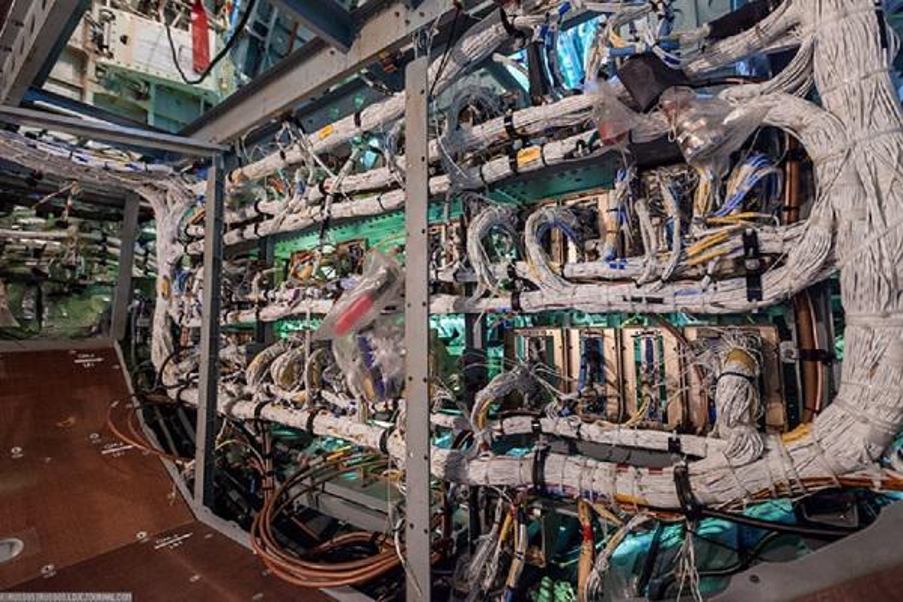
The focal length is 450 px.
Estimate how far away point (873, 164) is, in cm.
95.8
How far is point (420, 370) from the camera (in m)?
1.176
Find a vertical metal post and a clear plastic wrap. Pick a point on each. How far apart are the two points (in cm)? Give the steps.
Vertical metal post: at (209, 336), depth ≈ 186.7 cm
Clear plastic wrap: at (709, 127), depth ≈ 115.2 cm
Gap in the image plane ≈ 176.0 cm
Depth gap = 186.7 - 115.2 = 71.5 cm
Distance = sqrt(gap in the image plane^2 + depth gap^2) = sqrt(176.0^2 + 71.5^2) = 190.0 cm
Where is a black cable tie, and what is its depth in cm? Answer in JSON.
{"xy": [753, 265], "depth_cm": 114.8}
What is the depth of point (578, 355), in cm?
155.6
